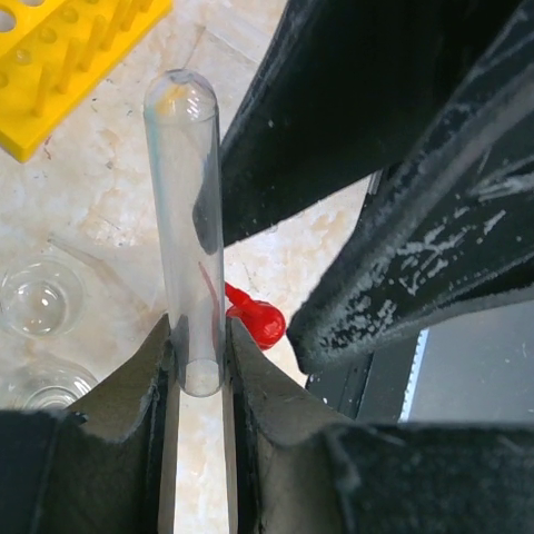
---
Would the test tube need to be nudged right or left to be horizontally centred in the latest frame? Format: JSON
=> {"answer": "right"}
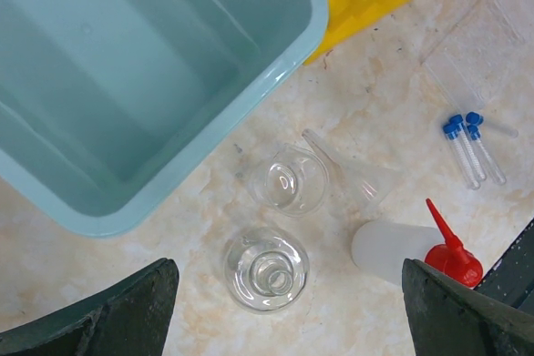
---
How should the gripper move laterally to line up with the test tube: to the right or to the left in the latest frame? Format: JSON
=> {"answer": "right"}
